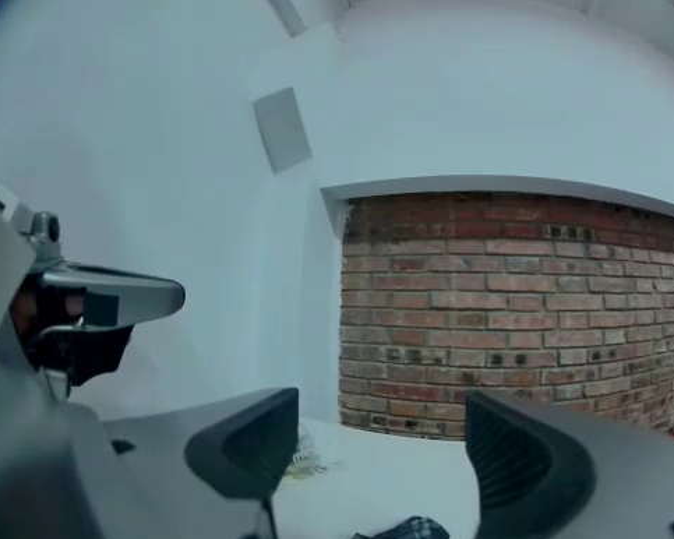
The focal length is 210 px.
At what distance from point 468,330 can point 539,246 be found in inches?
14.31

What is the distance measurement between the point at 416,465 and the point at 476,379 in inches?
13.81

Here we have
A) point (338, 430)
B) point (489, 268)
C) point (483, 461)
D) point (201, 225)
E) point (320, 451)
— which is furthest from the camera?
point (489, 268)

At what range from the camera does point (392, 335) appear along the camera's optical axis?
623 millimetres

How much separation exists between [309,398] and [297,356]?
0.460ft

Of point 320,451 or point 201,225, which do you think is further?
point 201,225

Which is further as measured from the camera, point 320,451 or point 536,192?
point 536,192

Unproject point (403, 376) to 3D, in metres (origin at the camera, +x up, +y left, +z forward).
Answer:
(-0.336, -0.201, 0.583)

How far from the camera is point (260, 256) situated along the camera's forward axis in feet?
2.056

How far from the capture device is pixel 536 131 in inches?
15.68

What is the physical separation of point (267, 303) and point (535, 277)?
0.810m

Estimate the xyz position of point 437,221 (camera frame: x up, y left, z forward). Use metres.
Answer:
(0.164, -0.323, 0.630)

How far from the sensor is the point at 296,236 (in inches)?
23.18

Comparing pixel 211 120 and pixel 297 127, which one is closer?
pixel 211 120

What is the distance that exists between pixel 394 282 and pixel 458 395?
41.5cm

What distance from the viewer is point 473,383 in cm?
49.0

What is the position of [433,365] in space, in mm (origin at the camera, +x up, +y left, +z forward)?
(-292, -286, 553)

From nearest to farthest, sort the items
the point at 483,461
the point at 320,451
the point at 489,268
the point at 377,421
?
the point at 483,461
the point at 320,451
the point at 489,268
the point at 377,421

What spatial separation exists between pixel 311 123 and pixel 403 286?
23.29 inches

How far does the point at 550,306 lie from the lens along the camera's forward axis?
42.9cm

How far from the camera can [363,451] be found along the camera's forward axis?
13.32 inches

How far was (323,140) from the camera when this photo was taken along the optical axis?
672 mm

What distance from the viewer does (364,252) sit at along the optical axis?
28.13 inches
